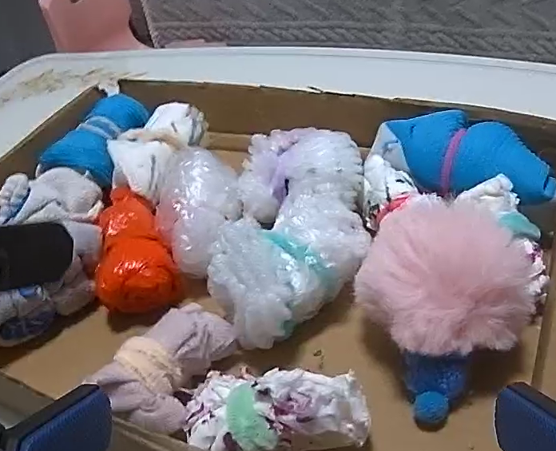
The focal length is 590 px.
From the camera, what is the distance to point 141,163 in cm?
32.6

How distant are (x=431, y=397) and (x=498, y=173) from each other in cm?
11.3

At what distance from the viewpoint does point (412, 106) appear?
12.67 inches

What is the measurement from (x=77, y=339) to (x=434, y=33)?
102.0 cm

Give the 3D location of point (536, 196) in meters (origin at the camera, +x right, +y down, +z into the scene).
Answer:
(0.117, -0.014, 0.251)

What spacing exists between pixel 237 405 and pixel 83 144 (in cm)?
21.4

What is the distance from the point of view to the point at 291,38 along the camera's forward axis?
47.70 inches

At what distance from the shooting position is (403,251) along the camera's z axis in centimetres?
21.2

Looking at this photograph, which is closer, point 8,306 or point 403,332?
point 403,332

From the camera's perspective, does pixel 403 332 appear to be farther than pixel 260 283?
No

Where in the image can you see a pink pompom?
(444,275)

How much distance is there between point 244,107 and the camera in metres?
0.375

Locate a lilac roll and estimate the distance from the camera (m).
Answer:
(156,367), 0.221 m

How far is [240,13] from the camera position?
1.218 meters

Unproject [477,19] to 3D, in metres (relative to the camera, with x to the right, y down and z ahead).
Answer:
(0.379, -0.400, 1.052)

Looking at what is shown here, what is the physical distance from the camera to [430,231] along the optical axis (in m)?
0.209

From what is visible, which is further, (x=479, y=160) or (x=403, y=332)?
(x=479, y=160)

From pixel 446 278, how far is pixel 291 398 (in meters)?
0.068

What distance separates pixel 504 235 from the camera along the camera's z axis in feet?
0.666
